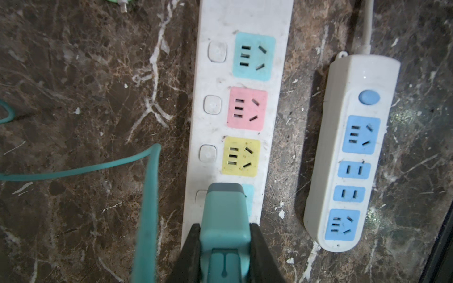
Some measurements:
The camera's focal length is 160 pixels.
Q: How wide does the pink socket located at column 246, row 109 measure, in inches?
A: Close to 1.3 in.
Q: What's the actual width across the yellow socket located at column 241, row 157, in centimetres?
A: Somewhere near 3.4 cm.
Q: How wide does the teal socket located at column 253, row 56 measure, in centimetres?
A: My estimate is 3.4 cm.
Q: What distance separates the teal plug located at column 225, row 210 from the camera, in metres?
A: Depth: 0.088 m.
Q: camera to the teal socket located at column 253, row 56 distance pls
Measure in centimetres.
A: Looks like 13.7 cm.
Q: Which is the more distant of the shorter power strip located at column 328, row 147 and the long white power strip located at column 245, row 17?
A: The shorter power strip is the more distant one.
